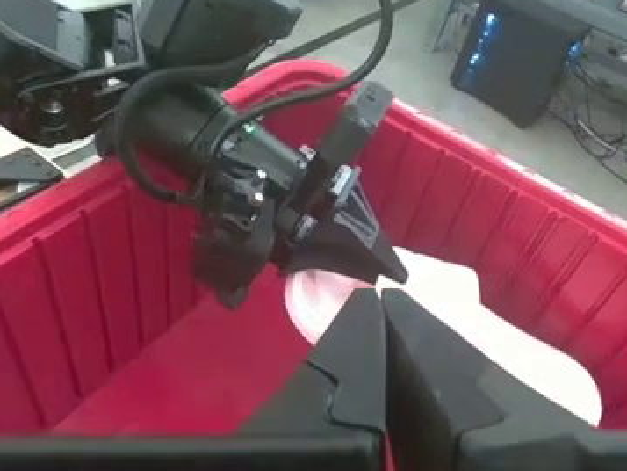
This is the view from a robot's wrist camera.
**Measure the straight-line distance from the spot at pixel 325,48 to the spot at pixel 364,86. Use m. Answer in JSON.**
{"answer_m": 2.650}

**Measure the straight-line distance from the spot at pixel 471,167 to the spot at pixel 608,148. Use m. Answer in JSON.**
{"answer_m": 2.530}

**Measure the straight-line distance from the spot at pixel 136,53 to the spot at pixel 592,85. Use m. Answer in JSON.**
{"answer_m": 2.980}

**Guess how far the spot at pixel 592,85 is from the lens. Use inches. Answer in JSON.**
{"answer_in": 110.2}

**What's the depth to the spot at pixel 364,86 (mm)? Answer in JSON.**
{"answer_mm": 317}

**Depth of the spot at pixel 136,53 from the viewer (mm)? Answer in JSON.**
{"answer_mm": 309}

